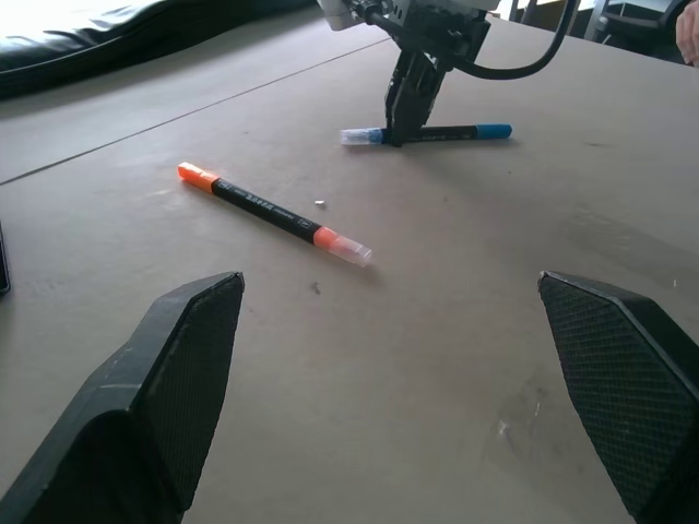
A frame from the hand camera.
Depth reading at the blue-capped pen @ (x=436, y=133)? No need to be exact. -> 352 millimetres
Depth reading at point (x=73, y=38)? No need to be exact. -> 408 millimetres
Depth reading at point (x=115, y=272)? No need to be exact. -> 235 millimetres
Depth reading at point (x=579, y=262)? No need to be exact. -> 255 millimetres
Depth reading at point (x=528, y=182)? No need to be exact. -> 315 millimetres
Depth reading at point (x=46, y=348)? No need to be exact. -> 197 millimetres
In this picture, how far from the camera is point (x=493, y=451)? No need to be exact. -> 171 millimetres
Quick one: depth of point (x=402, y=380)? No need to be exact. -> 192 millimetres
